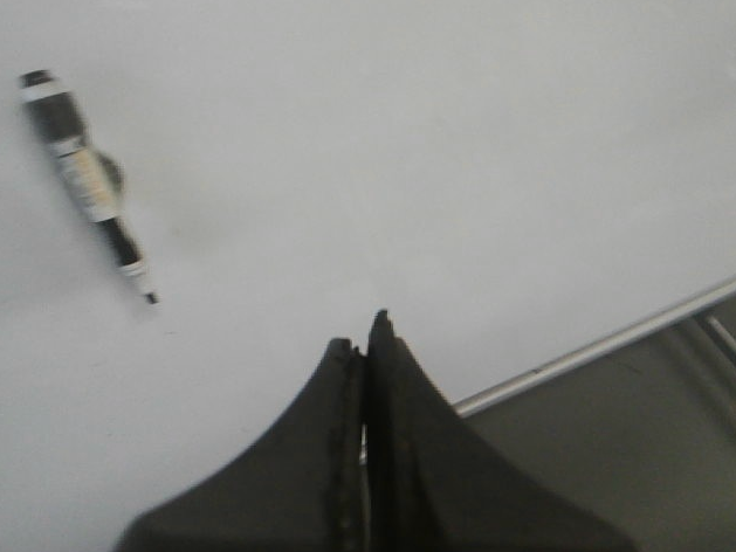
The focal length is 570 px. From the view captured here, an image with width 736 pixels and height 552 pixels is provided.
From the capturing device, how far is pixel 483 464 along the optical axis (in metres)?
0.076

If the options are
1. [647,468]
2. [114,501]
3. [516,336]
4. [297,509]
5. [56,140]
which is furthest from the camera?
[647,468]

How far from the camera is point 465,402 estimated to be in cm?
49.4

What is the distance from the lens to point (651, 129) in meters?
0.448

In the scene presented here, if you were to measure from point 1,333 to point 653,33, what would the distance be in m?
0.482

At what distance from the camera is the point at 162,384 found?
0.393 metres

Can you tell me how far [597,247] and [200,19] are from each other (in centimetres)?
34.7

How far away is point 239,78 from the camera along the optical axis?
1.096 feet

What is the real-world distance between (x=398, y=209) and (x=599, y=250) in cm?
19.0

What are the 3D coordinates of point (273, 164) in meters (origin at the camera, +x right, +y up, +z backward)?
(-0.060, 0.071, -0.361)

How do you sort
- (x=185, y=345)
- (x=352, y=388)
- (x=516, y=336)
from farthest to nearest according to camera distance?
(x=516, y=336), (x=185, y=345), (x=352, y=388)

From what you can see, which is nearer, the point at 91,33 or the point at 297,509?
the point at 297,509

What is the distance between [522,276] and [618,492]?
878 millimetres

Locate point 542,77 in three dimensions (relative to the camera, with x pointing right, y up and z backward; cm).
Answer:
(12.3, 14.0, -40.1)

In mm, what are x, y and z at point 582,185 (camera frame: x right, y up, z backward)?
(168, 71, -447)

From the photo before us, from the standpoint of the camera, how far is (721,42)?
43.9 centimetres

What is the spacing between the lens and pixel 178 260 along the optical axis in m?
0.364

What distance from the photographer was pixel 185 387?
15.74 inches

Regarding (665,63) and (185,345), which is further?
(665,63)

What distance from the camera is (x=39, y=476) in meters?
0.387

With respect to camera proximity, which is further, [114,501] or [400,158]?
[114,501]

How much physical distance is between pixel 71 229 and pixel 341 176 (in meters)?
0.165

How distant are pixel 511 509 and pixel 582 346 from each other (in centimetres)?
48.8
